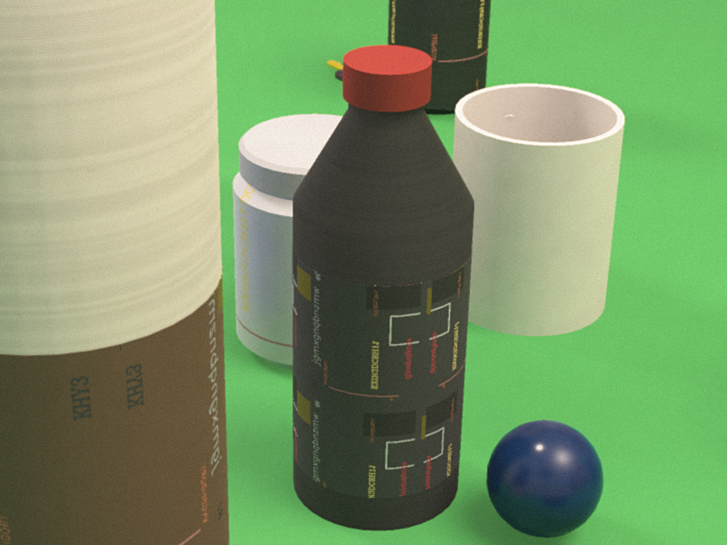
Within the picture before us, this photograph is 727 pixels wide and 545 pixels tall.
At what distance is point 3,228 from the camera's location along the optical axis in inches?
13.55

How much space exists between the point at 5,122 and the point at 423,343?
0.222 m

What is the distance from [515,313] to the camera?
26.81 inches

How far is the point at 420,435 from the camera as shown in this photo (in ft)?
1.767

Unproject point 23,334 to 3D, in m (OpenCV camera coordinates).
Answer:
(-0.081, 0.015, 0.357)

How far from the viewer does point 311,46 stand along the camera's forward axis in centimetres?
104.1

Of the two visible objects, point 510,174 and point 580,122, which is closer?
point 510,174

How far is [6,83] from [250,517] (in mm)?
270

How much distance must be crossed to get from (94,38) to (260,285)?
31.3 centimetres

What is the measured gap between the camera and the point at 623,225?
0.792 m

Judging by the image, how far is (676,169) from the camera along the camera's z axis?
2.825ft

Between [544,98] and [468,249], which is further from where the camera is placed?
[544,98]

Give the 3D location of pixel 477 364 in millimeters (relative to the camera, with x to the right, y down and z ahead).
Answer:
(50, 41, 662)

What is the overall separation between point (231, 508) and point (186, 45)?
0.847 ft

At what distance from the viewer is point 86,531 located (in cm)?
38.6

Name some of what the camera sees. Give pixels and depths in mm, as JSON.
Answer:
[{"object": "mug", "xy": [539, 204], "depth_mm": 655}]

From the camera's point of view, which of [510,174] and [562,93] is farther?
[562,93]

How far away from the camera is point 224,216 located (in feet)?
2.601
